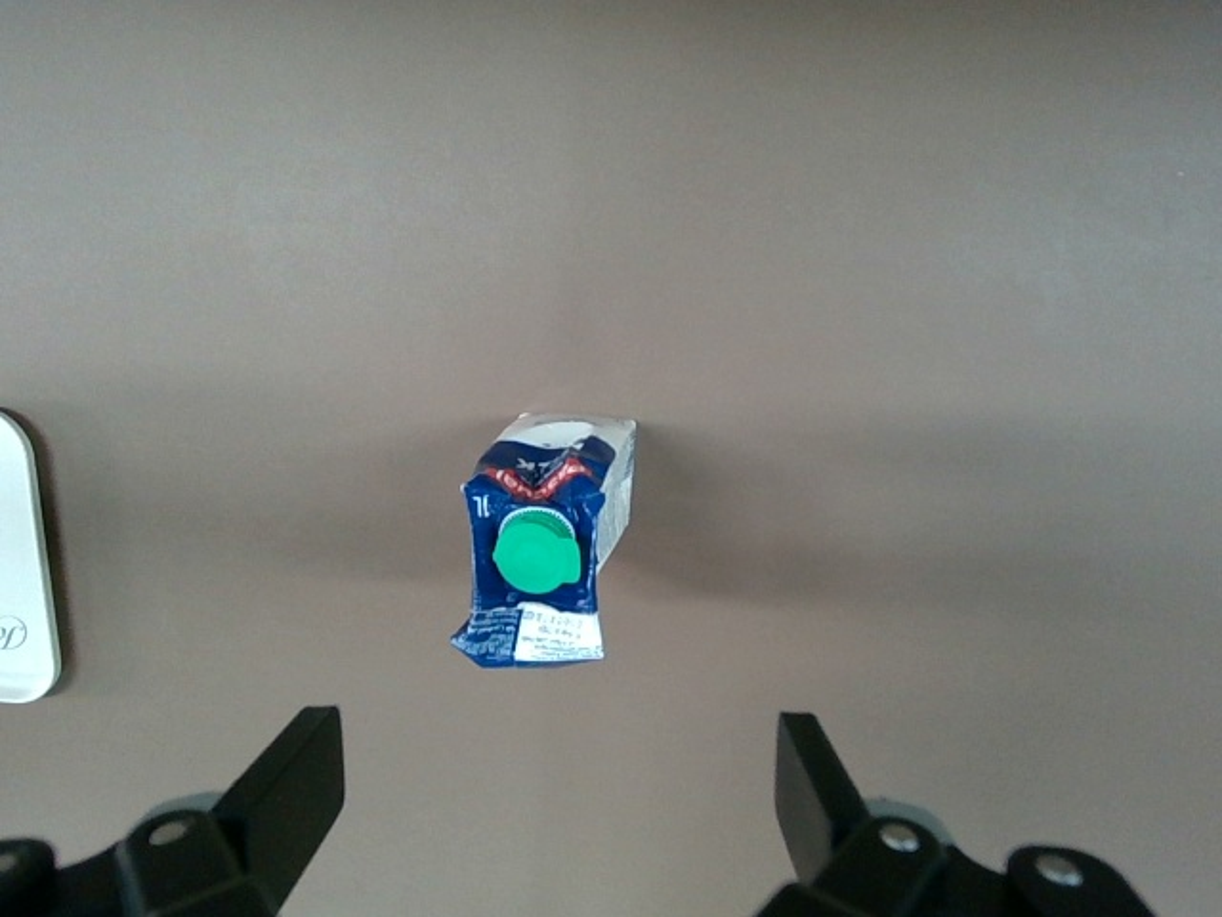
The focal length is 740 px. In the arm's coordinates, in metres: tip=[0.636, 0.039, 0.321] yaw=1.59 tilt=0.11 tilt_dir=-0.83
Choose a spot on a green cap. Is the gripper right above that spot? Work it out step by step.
Green cap: at (537, 554)
Going straight down, the gripper lands at: (633, 467)
Gap right in the picture ≈ -0.029 m
Gap up in the picture ≈ 0.000 m
Picture right, in the arm's axes = (cos(yaw), sin(yaw)) = (cos(1.59), sin(1.59)) = (-0.019, 1.000)
Picture up, in the arm's axes = (-sin(yaw), cos(yaw)) = (-1.000, -0.019)
Move = gap right × picture right + gap up × picture up = -0.029 × (-0.019, 1.000) + 0.000 × (-1.000, -0.019) = (0.001, -0.029) m
Target = tip + move = (0.636, 0.039) + (0.001, -0.029) = (0.637, 0.010) m
Distance to move = √(0.001² + (-0.029)²) = 0.029 m
Lined up (within 0.02 m)? 0.029 ≥ 0.02, so no
